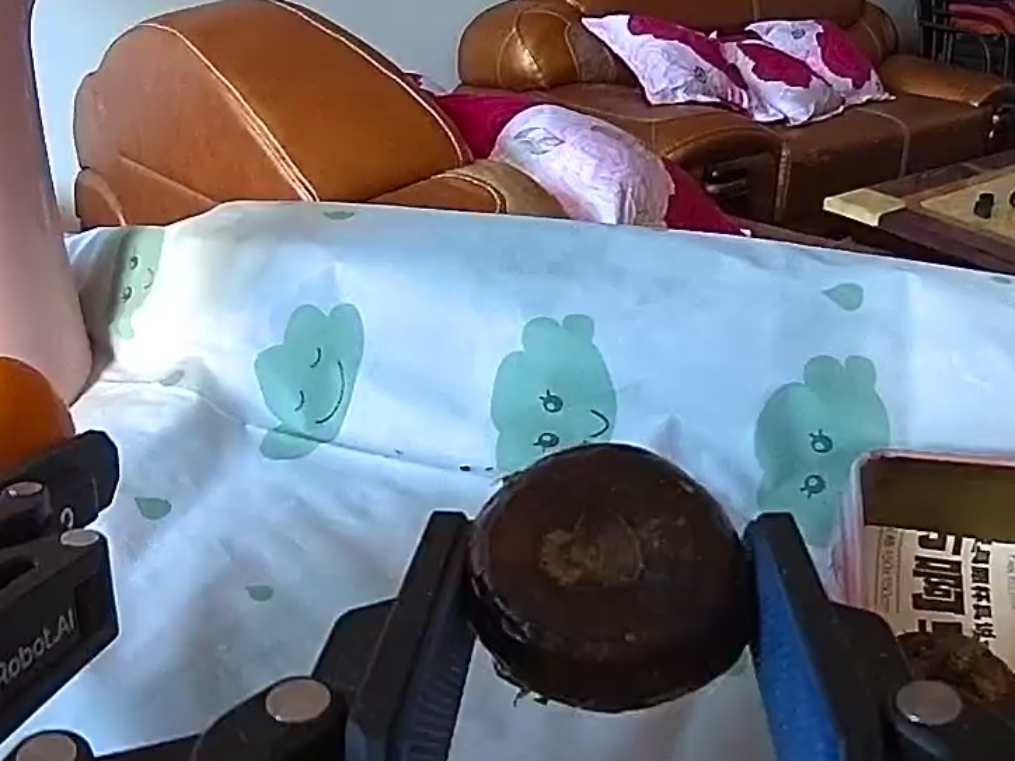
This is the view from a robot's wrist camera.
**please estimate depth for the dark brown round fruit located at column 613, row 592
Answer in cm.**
10.4 cm.

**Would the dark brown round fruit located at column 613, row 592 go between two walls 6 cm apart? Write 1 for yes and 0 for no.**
1

